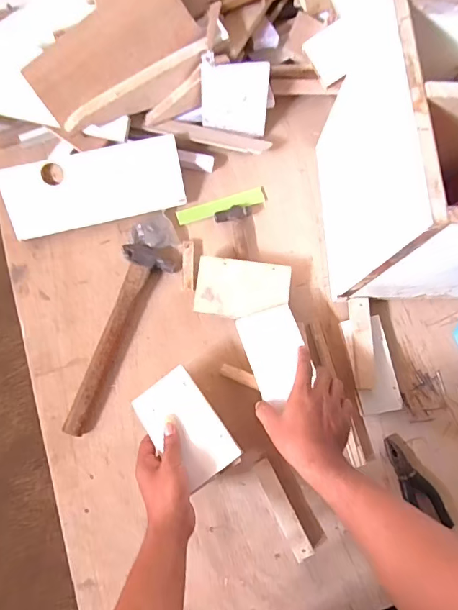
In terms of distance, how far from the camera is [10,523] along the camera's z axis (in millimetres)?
1211

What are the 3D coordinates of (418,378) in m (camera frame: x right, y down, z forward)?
(0.300, 0.116, 0.659)

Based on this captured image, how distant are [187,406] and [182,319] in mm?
146

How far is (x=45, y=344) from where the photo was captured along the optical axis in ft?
2.141

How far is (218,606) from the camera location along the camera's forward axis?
578 mm

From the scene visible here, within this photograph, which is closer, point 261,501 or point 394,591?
point 394,591

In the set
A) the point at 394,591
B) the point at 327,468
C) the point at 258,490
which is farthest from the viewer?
the point at 258,490

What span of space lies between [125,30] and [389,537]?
0.746 m

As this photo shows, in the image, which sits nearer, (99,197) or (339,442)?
(339,442)

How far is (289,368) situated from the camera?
0.603 metres

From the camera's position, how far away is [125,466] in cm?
61.8

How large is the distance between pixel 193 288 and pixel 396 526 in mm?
423

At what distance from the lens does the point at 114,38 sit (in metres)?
0.633

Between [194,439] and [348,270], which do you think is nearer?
[194,439]

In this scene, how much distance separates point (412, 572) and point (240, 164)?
2.048ft

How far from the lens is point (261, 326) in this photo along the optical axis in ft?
2.054

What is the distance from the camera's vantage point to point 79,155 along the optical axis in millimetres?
683

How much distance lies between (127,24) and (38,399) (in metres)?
0.583

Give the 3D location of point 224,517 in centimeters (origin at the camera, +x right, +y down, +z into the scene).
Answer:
(-0.7, 31.2, 60.9)

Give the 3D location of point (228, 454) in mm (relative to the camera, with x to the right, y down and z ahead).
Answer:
(0, 197, 547)

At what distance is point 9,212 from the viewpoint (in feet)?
2.168

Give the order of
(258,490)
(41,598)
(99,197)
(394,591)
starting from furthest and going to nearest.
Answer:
(41,598)
(99,197)
(258,490)
(394,591)

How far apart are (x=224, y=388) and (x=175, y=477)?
0.543 feet
